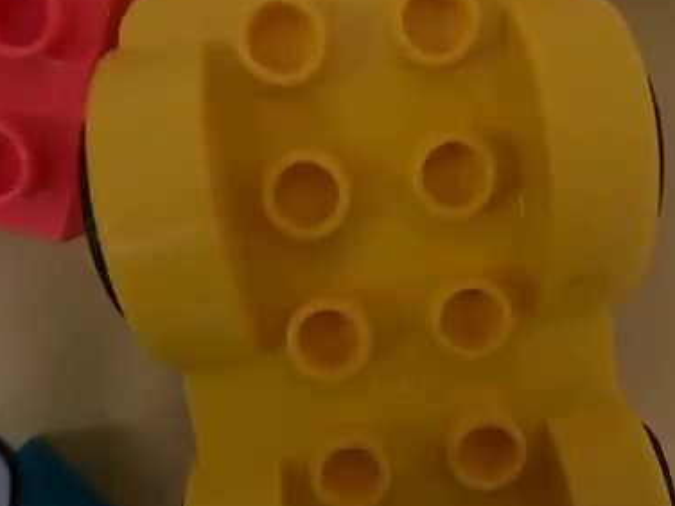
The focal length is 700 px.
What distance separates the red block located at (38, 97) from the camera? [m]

0.082 metres

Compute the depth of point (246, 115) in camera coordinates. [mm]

74 millimetres

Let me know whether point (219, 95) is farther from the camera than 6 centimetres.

Yes

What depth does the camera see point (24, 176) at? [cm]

8.1 centimetres

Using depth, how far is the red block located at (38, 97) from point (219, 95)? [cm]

2.3 centimetres

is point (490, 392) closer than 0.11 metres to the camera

Yes

